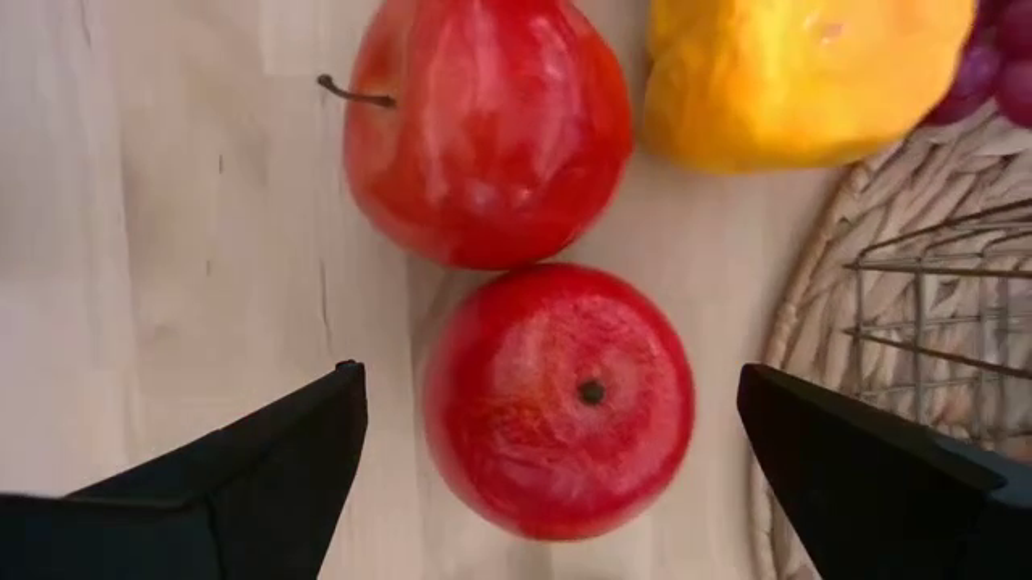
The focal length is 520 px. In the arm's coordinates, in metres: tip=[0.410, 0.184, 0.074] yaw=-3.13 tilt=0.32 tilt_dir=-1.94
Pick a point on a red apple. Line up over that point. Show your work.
Red apple: at (558, 400)
Where the gripper would land: (548, 367)
Error right in the picture ≈ 0.002 m
Error up in the picture ≈ -0.008 m
Picture right, in the arm's axes = (cos(yaw), sin(yaw)) = (cos(-3.13), sin(-3.13)) = (-1.000, -0.012)
Picture up, in the arm's axes = (-sin(yaw), cos(yaw)) = (0.012, -1.000)
Move = error right × picture right + error up × picture up = 0.002 × (-1.000, -0.012) + (-0.008) × (0.012, -1.000) = (-0.002, 0.008) m
New position = tip + move = (0.410, 0.184) + (-0.002, 0.008) = (0.408, 0.192) m
Distance to move = √((-0.002)² + 0.008²) = 0.008 m
Lined up already (within 0.02 m)? 0.008 < 0.02, so yes
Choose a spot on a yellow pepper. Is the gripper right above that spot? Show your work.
Yellow pepper: at (807, 73)
Where the gripper would land: (548, 367)
Error right in the picture ≈ 0.064 m
Error up in the picture ≈ 0.072 m
Picture right, in the arm's axes = (cos(yaw), sin(yaw)) = (cos(-3.13), sin(-3.13)) = (-1.000, -0.012)
Picture up, in the arm's axes = (-sin(yaw), cos(yaw)) = (0.012, -1.000)
Move = error right × picture right + error up × picture up = 0.064 × (-1.000, -0.012) + 0.072 × (0.012, -1.000) = (-0.063, -0.073) m
New position = tip + move = (0.410, 0.184) + (-0.063, -0.073) = (0.347, 0.111) m
Distance to move = √((-0.063)² + (-0.073)²) = 0.096 m
Lined up (within 0.02 m)? 0.096 ≥ 0.02, so no
